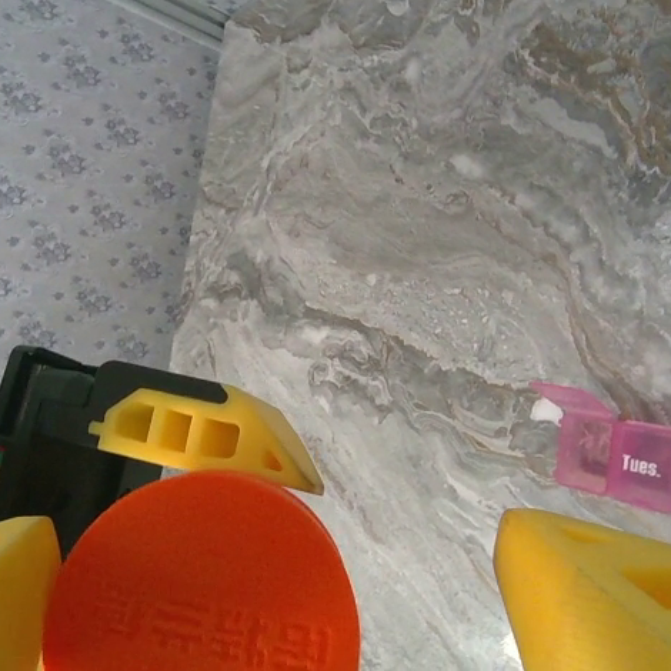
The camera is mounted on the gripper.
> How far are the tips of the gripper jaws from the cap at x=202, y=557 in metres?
0.013 meters
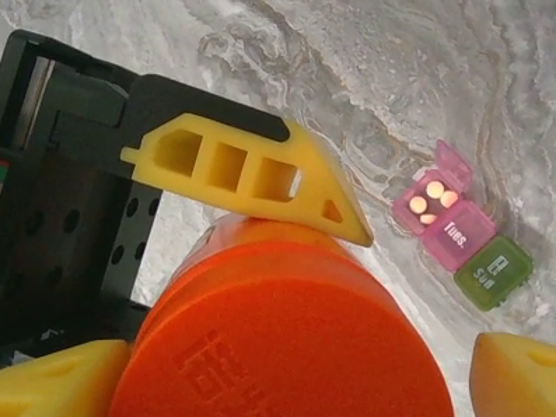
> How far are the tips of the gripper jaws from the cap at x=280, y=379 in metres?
0.021 meters
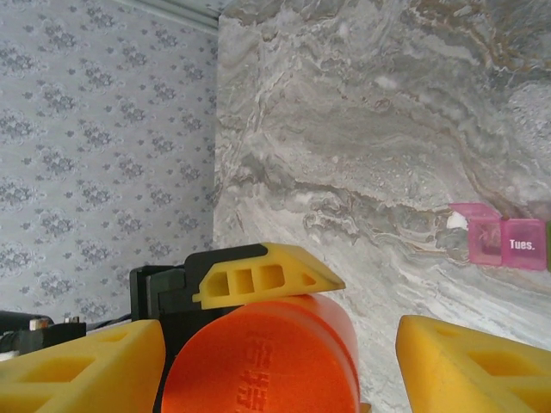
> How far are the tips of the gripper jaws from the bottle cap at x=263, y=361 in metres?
0.014 meters
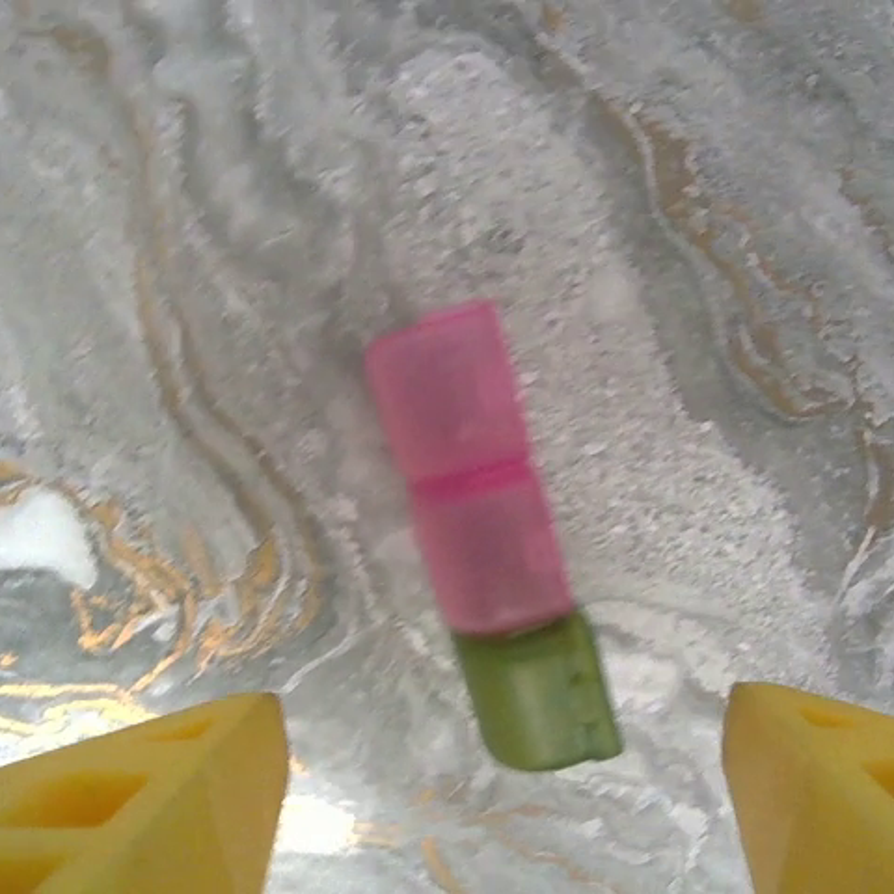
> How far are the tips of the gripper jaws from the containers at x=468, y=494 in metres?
0.057 meters
